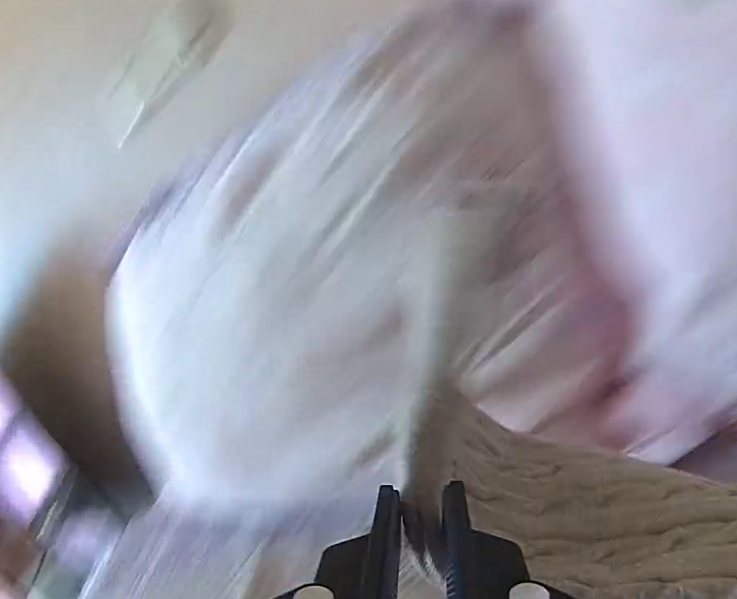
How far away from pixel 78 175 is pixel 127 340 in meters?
0.28

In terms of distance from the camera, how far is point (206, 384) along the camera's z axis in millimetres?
424

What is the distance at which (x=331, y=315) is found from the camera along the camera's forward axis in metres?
0.35

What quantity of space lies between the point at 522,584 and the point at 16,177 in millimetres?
902

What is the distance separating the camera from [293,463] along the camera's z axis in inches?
15.35

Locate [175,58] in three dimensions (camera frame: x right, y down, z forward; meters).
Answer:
(-0.210, -0.263, 0.475)

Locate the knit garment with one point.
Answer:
(714,521)

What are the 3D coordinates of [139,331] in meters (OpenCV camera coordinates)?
(-0.246, 0.027, 0.505)

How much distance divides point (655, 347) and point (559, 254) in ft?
0.27

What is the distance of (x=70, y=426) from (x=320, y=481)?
0.88m

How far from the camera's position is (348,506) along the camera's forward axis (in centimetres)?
38.1

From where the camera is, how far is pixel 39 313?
2.754 ft

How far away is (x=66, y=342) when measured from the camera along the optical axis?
837 millimetres

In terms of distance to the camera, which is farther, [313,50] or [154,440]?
[154,440]

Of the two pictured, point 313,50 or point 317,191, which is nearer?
point 317,191

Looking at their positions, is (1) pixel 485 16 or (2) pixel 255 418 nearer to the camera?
(1) pixel 485 16

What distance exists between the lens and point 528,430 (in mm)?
299

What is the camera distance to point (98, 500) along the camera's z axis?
865 millimetres
